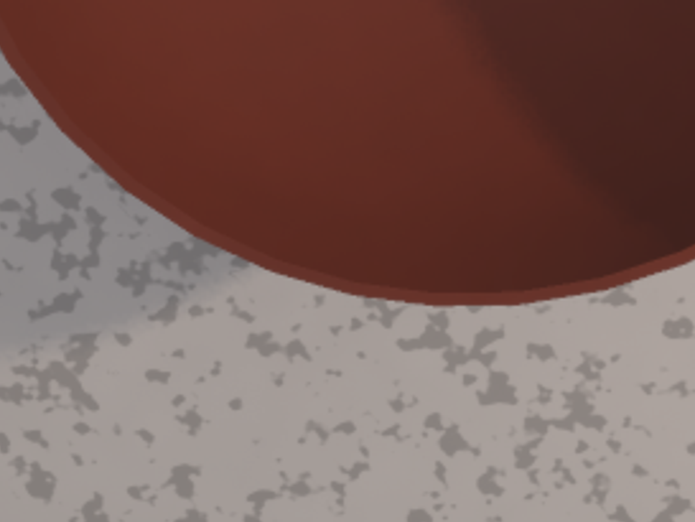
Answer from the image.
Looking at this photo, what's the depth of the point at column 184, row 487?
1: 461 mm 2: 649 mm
1
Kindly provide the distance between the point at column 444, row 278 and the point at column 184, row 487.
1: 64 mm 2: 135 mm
2
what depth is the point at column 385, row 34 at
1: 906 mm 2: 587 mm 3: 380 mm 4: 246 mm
3
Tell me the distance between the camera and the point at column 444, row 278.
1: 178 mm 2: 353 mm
2
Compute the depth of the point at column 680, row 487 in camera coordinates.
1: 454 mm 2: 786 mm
1
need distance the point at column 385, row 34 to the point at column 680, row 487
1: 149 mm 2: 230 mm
1
